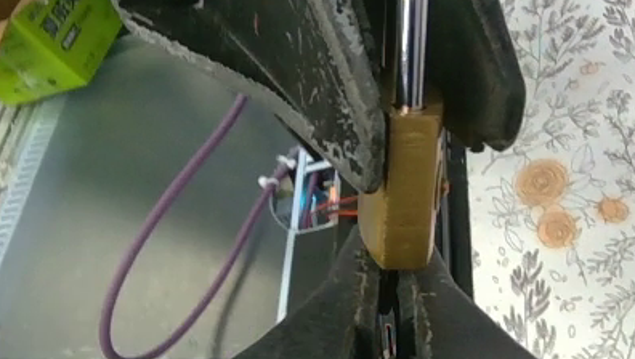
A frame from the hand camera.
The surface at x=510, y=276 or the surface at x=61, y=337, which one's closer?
the surface at x=510, y=276
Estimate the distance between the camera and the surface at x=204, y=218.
24.7 inches
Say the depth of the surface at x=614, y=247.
17.0 inches
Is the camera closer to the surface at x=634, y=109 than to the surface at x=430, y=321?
no
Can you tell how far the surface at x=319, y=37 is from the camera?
4.1 inches
